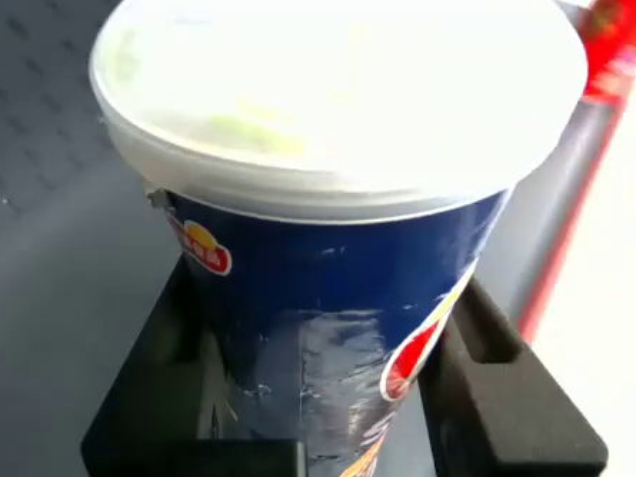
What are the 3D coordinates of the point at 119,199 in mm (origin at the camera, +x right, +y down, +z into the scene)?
(-136, -27, 312)

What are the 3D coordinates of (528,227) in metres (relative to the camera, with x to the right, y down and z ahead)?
(0.141, -0.007, 0.330)

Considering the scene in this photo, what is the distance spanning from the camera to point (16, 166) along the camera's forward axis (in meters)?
0.273

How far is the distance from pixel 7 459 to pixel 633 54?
1.667 feet

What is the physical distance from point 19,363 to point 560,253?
33.9 cm

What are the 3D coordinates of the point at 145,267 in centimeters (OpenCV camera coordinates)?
(-10.8, 1.8, 28.4)

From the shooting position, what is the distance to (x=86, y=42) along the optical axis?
10.75 inches

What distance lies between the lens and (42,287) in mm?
271

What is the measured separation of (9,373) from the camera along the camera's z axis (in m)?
0.240

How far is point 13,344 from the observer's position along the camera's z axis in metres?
0.249

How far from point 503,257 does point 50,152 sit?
30.0 centimetres

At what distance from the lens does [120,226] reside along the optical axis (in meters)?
0.300

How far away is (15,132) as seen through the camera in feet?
0.859

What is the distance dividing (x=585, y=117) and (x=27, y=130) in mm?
421

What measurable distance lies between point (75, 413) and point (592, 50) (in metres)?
0.454

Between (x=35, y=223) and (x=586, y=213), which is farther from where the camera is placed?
(x=586, y=213)

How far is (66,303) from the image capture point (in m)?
0.266

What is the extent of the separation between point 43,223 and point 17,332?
76 millimetres

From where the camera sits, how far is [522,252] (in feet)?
1.044
